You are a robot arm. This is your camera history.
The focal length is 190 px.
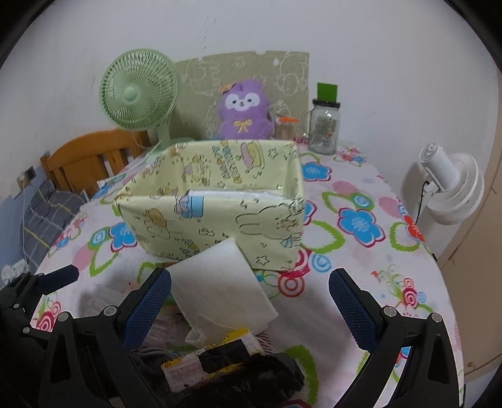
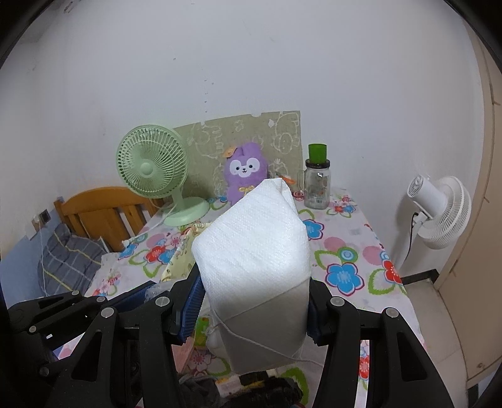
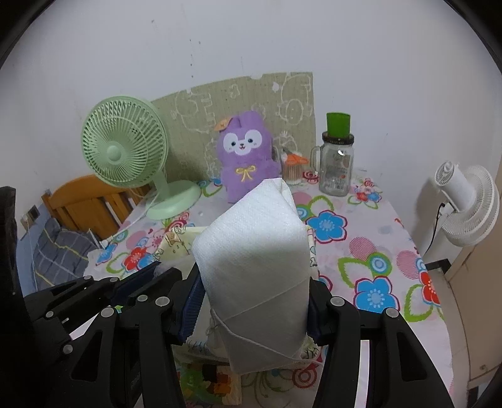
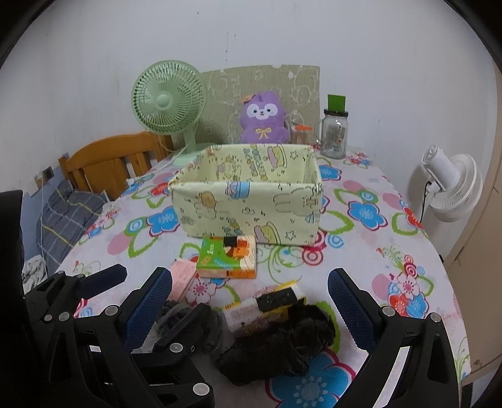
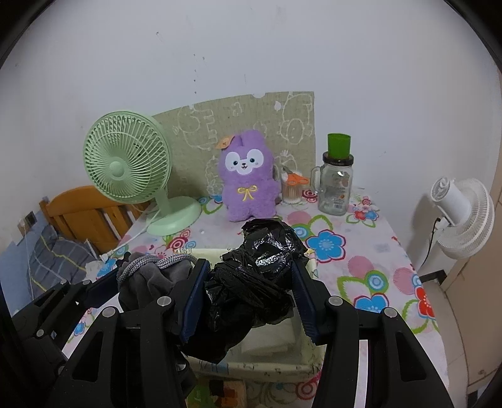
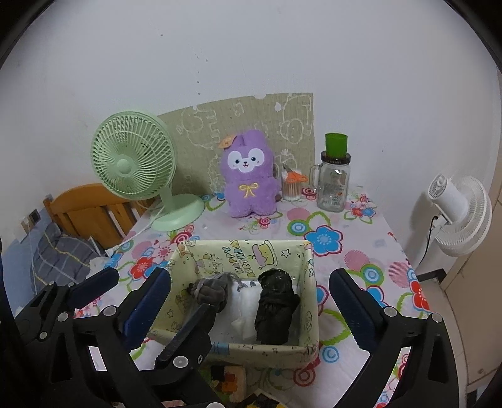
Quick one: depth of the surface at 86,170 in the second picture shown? The camera sees the surface at 86,170 in the second picture shown at a depth of 70.3 cm.
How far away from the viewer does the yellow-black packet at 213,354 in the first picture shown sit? The image puts the yellow-black packet at 213,354 in the first picture shown at a depth of 10.4 cm.
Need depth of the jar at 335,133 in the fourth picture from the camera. The jar at 335,133 in the fourth picture has a depth from the camera of 46.4 cm.
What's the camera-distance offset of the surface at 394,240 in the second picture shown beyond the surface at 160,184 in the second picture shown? How much farther the surface at 394,240 in the second picture shown is than the surface at 160,184 in the second picture shown from the camera: 26.8 cm.
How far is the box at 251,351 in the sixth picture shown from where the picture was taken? From where the picture was taken, the box at 251,351 in the sixth picture shown is about 14.5 cm away.
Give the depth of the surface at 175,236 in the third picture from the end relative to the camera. The estimated depth of the surface at 175,236 in the third picture from the end from the camera is 30.3 cm.
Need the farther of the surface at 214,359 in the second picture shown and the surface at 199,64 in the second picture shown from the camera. Ranking the surface at 214,359 in the second picture shown and the surface at 199,64 in the second picture shown by depth, the farther comes out as the surface at 199,64 in the second picture shown.
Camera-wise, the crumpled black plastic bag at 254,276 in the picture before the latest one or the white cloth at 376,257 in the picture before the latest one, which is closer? Comparing how far the crumpled black plastic bag at 254,276 in the picture before the latest one and the white cloth at 376,257 in the picture before the latest one are from the camera, the nearer is the crumpled black plastic bag.
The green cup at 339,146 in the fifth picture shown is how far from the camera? Relative to the camera, the green cup at 339,146 in the fifth picture shown sits at a depth of 35.3 cm.
